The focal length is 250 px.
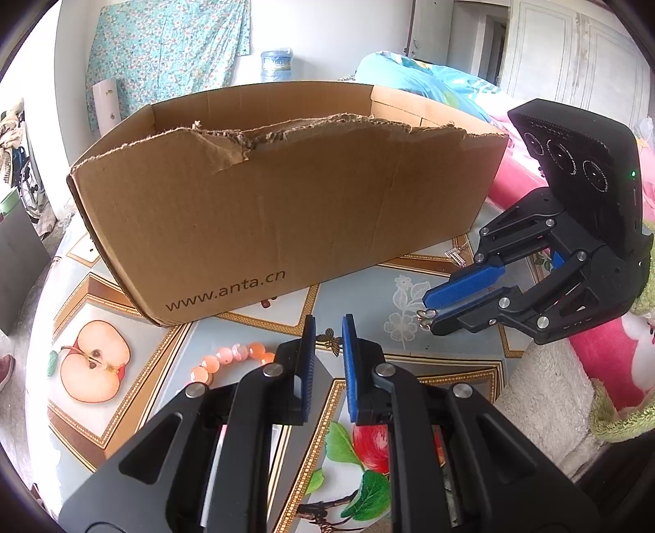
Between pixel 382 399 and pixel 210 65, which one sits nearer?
pixel 382 399

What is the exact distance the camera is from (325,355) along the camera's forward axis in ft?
0.449

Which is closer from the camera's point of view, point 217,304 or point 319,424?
point 319,424

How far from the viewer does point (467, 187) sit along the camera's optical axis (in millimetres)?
179

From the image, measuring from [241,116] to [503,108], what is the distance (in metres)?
0.635

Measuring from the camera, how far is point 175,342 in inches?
5.09

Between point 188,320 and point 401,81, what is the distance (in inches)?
22.70

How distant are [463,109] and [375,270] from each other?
0.526 metres

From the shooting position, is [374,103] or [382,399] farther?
[374,103]

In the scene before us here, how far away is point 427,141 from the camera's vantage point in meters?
0.125

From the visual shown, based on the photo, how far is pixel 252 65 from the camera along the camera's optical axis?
1.470m

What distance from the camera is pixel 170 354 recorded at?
0.123 meters

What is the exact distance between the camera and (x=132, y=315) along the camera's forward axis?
135 mm

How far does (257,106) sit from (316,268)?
22.6 centimetres

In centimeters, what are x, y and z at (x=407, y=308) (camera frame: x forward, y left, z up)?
(16.5, -5.4, -3.2)

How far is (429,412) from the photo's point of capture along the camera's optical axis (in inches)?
2.56

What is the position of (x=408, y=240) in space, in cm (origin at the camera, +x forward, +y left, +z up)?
(18.9, -6.2, 1.6)

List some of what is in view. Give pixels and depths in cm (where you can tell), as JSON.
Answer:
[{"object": "small dark butterfly charm", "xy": [330, 338], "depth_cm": 14.1}, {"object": "orange bead bracelet", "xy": [229, 361]}, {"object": "torn-edged box", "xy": [287, 214], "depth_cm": 12.1}]
